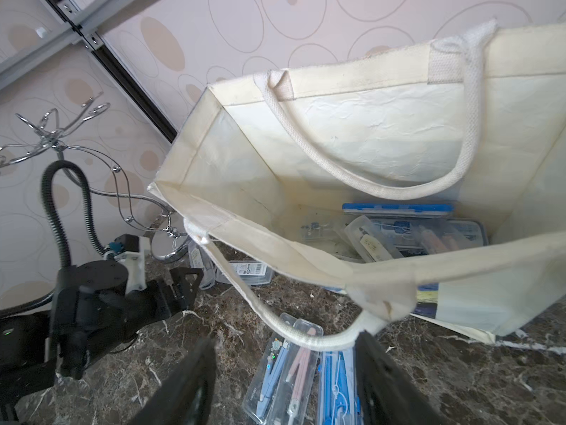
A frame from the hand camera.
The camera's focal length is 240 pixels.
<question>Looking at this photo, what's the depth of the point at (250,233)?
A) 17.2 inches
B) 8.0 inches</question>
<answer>B</answer>
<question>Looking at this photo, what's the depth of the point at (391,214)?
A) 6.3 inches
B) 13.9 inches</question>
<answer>B</answer>
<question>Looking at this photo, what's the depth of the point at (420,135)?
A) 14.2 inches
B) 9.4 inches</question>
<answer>B</answer>
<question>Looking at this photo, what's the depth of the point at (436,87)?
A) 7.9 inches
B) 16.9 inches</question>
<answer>A</answer>
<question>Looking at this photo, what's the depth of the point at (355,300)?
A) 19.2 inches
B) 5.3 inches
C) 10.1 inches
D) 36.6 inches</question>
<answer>B</answer>
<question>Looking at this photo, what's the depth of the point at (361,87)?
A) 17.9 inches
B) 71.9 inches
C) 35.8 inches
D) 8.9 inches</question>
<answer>D</answer>
